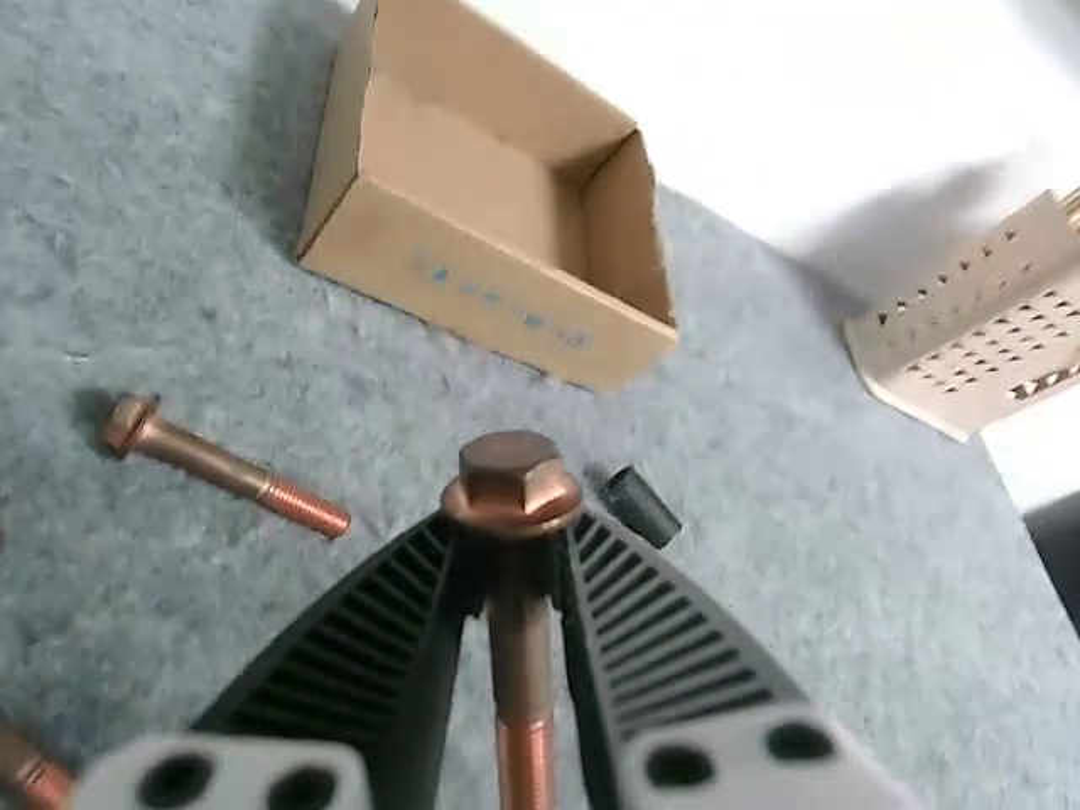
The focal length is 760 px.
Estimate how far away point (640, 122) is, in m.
0.473
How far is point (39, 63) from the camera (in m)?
0.257
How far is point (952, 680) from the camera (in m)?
0.430
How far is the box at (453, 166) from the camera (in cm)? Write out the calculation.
True size ≈ 16.3 cm
Opposite edges: (326, 110), (662, 259)
Size in pixels = sqrt((662 - 326)^2 + (259 - 110)^2) = 368 px
Distance from the camera = focal length * true size / size in pixels = 760 * 16.3 / 368 = 33.7 cm
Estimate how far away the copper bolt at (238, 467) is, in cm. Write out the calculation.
True size ≈ 6.9 cm
Opposite edges: (109, 416), (340, 508)
Size in pixels = sqrt((340 - 109)^2 + (508 - 416)^2) = 249 px
Distance from the camera = focal length * true size / size in pixels = 760 * 6.9 / 249 = 21.1 cm
